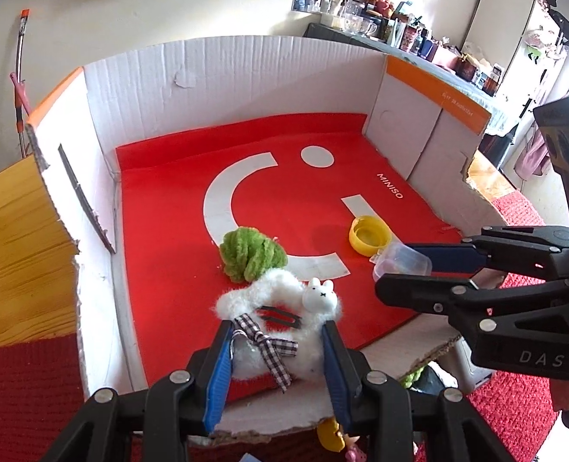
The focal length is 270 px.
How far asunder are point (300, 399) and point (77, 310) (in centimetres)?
10.4

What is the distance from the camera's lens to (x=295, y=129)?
25.2 cm

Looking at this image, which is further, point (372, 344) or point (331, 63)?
point (331, 63)

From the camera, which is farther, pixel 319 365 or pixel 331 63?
pixel 331 63

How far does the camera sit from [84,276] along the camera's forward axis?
0.101 meters

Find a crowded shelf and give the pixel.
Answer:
(407, 31)

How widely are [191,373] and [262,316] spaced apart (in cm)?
4.8

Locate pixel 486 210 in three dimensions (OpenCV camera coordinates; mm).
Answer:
(165, -22, 170)

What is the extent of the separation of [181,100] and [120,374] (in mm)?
199

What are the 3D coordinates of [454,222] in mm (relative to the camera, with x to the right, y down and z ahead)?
(152, -12, 203)

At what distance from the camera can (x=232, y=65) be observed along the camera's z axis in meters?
0.184

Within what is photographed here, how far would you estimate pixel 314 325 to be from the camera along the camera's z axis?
0.110 metres

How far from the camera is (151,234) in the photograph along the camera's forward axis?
16.5 centimetres

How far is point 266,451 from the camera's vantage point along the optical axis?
96 millimetres

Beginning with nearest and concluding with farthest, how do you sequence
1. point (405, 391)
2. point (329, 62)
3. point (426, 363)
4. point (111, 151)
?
point (405, 391) → point (426, 363) → point (111, 151) → point (329, 62)

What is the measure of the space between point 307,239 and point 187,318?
0.309ft

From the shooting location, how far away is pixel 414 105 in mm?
211

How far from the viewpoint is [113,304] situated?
12.7 centimetres
